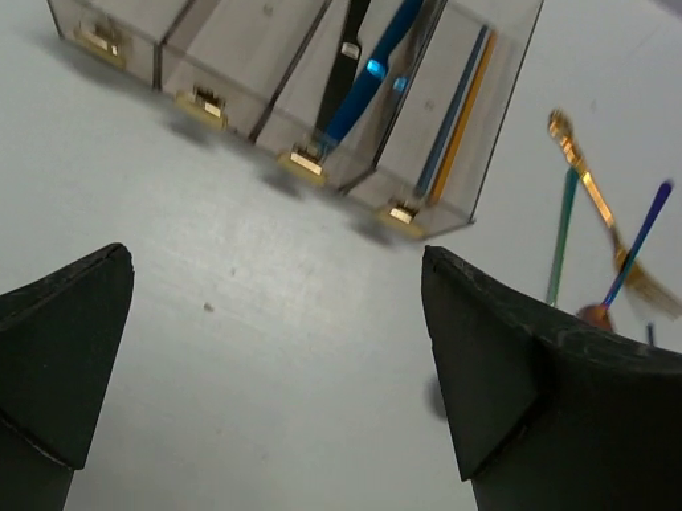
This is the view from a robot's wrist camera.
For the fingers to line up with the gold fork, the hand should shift 31.2 cm right.
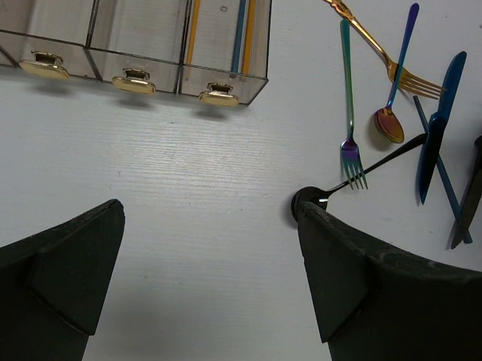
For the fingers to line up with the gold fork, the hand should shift 24.3 cm right.
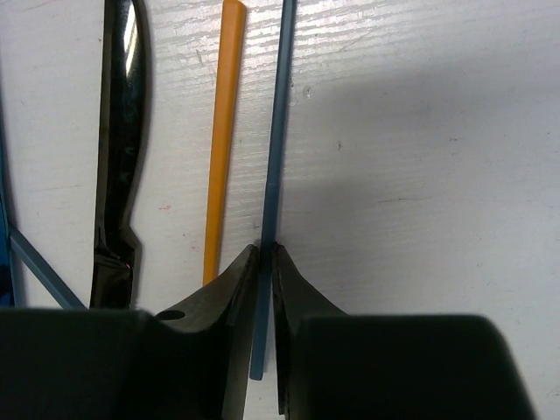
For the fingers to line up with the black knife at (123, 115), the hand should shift 5.3 cm left.
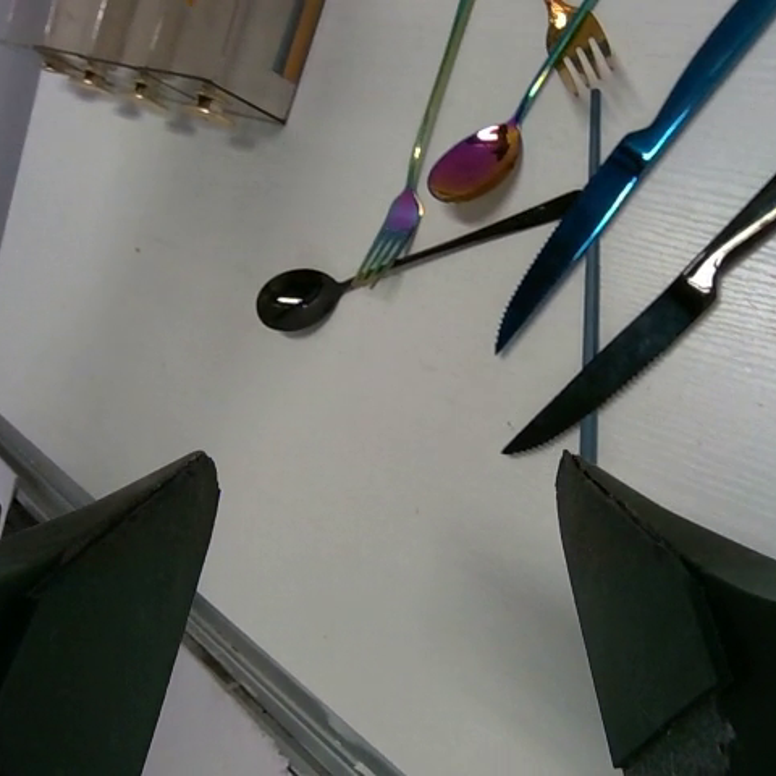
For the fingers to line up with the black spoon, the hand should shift 6.3 cm left.
